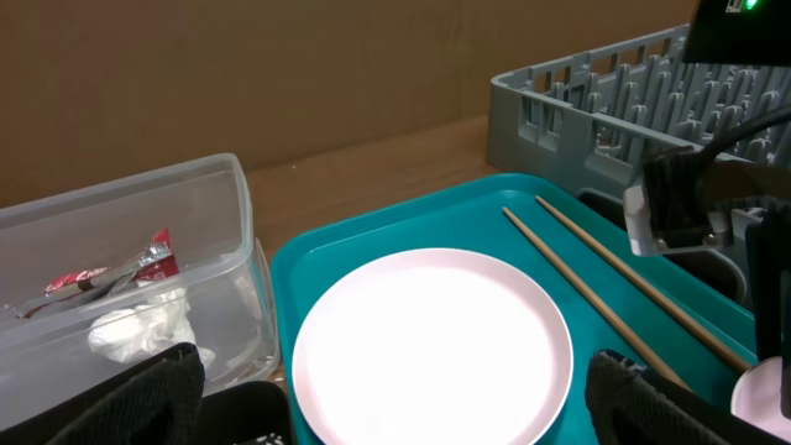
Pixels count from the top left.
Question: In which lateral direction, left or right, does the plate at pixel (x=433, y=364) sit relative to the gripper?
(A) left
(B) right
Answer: (B)

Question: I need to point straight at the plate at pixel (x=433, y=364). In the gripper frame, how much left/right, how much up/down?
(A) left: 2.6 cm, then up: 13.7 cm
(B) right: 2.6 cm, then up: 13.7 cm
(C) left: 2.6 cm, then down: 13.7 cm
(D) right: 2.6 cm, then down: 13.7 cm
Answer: (D)

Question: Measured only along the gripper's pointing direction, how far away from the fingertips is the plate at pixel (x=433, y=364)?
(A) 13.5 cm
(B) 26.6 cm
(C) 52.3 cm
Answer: (A)

